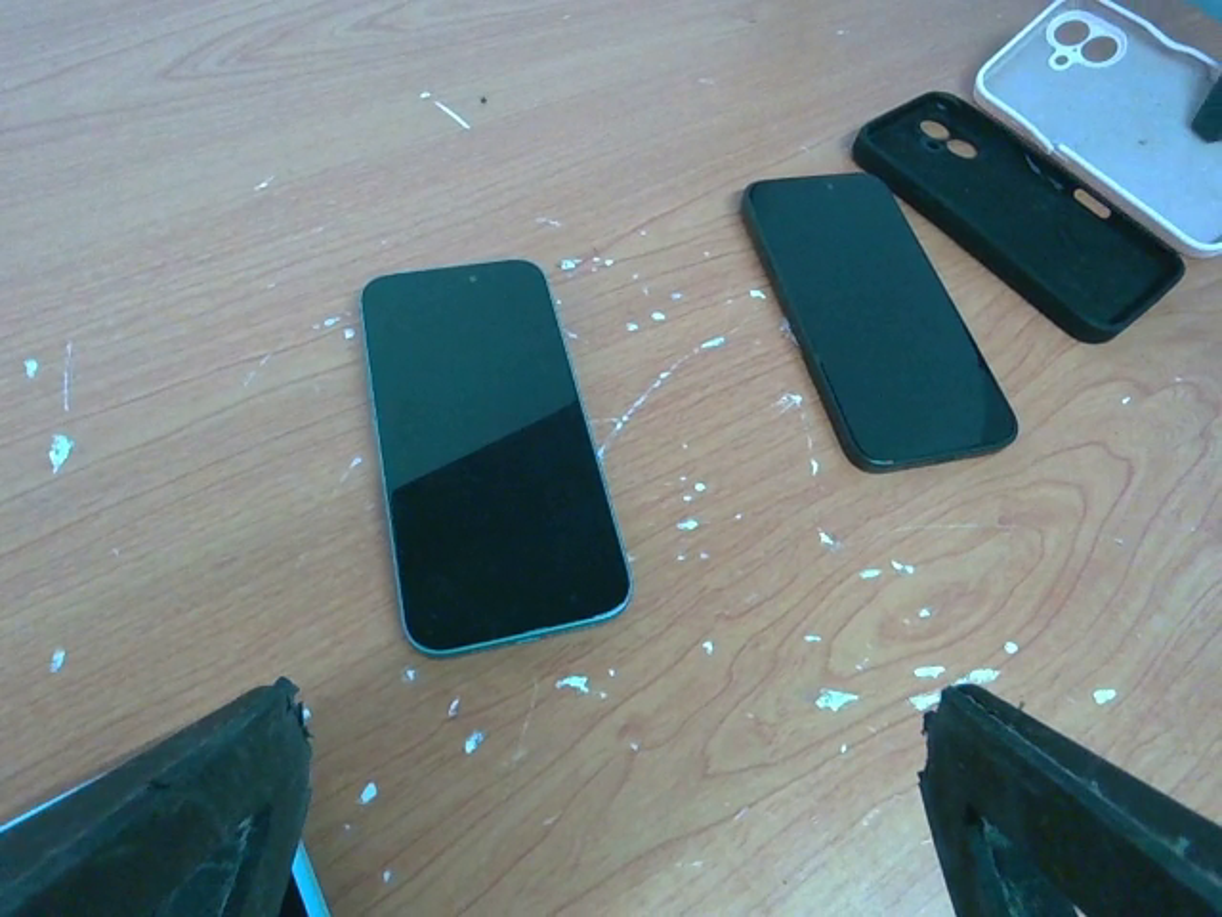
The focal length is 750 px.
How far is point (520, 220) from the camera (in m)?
0.317
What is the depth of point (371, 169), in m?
0.323
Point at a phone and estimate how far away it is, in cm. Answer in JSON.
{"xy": [506, 549], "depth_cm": 23.5}
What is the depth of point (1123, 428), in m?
0.297
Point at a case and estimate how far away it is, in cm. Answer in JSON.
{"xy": [1093, 85], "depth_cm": 38.6}
